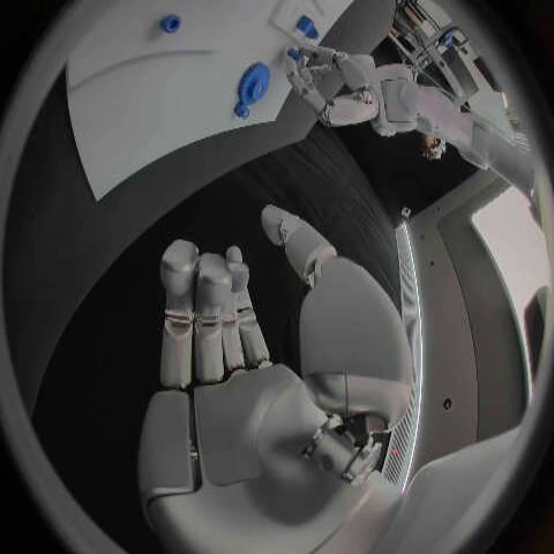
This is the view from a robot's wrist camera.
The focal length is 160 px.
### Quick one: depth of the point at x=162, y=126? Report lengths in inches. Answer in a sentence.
The point at x=162, y=126 lies at roughly 4.8 in from the camera.

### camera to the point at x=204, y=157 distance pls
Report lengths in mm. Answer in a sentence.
The camera sees the point at x=204, y=157 at a depth of 248 mm.

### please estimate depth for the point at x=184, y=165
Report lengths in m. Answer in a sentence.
In this image, the depth of the point at x=184, y=165 is roughly 0.215 m.

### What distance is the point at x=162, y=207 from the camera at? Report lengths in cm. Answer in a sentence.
The point at x=162, y=207 appears at a camera distance of 23.2 cm.

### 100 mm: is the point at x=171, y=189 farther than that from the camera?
yes

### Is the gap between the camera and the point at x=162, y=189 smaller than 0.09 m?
no

